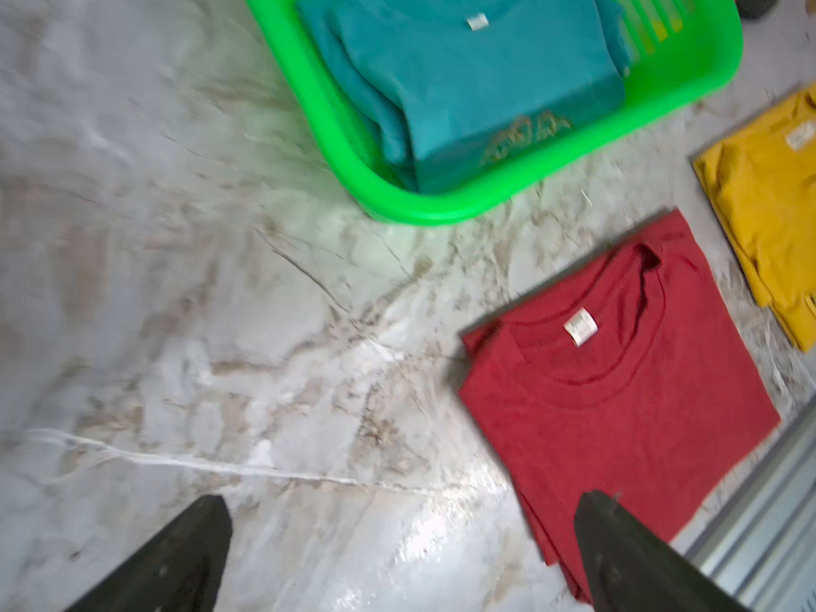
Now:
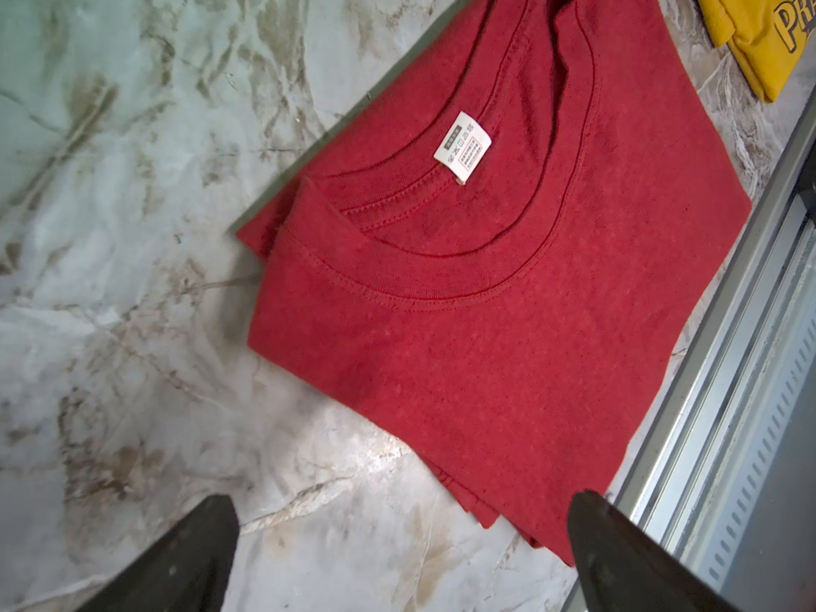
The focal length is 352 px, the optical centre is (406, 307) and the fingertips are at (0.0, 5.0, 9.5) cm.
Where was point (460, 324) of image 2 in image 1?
[560, 422]
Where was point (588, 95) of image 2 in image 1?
[659, 317]
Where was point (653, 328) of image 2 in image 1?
[688, 476]
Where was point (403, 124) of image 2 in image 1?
[550, 306]
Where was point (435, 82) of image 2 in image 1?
[571, 290]
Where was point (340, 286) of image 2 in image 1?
[505, 377]
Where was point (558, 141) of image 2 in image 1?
[636, 338]
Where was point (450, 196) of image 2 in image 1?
[568, 350]
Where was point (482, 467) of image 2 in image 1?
[556, 517]
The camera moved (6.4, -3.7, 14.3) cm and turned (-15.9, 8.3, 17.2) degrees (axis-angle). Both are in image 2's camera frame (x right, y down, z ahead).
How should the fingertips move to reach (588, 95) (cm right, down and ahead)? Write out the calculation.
Same point in image 1: (659, 317)
Lens distortion: small, but non-square pixels can throw off triangulation
Depth by eye ≈ 19.6 cm
Right of the camera ≈ 10.1 cm
Down from the camera ≈ -11.1 cm
From the fingertips = (right, down, depth) - fingertips = (10.1, -11.1, 19.6) - (0.0, 5.0, 9.5) = (10.1, -16.1, 10.1) cm
If I closed now, would that point be between the fingertips? no
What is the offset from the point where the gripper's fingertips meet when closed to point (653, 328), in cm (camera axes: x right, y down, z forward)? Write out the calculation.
Same point in image 1: (688, 476)
Lens distortion: small, but non-square pixels can throw off triangulation
Depth by eye ≈ 22.6 cm
Right of the camera ≈ 15.9 cm
Down from the camera ≈ 1.2 cm
From the fingertips = (right, down, depth) - fingertips = (15.9, 1.2, 22.6) - (0.0, 5.0, 9.5) = (15.9, -3.8, 13.1) cm
If I closed now, would that point be between the fingertips? no
